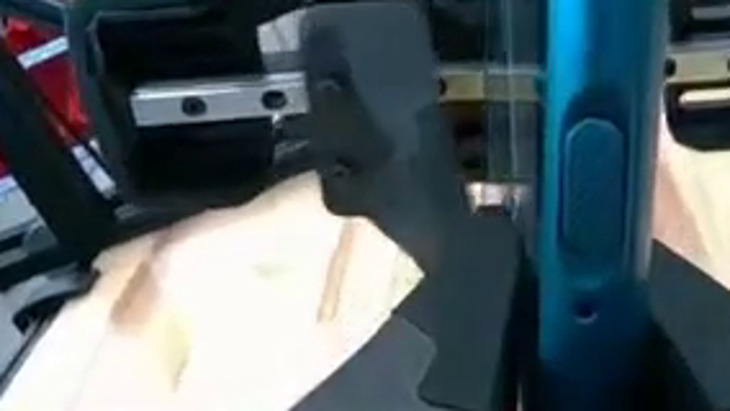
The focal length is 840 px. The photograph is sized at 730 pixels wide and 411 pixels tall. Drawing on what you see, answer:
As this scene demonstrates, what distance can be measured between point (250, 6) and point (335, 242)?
298 millimetres

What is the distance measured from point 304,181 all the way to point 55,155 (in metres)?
0.188

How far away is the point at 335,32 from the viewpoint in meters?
0.192

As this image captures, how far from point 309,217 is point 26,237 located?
266mm

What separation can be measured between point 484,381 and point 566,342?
13 mm

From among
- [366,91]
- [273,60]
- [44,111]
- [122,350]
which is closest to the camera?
[366,91]

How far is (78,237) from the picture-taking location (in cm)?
66.5

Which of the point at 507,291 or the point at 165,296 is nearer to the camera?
the point at 507,291

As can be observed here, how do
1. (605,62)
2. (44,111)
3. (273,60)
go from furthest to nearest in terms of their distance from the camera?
1. (44,111)
2. (273,60)
3. (605,62)

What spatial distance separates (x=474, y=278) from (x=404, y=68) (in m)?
0.113

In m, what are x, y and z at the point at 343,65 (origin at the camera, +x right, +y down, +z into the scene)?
(-0.004, -0.032, 0.190)

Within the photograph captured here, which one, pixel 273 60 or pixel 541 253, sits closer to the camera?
pixel 541 253

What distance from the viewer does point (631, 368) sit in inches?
2.86

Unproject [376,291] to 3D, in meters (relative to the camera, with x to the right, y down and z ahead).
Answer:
(0.008, 0.043, 0.437)

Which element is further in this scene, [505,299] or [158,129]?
[158,129]

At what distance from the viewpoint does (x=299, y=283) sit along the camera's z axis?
19.08 inches

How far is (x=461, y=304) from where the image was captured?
75mm

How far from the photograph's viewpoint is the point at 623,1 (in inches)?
2.42

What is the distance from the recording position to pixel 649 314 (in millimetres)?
72

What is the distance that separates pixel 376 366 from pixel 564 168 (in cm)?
2.2

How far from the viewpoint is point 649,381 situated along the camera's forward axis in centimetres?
7.3

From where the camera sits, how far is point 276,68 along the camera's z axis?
0.725ft

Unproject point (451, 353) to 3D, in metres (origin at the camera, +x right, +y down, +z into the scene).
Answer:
(0.007, 0.011, 0.067)
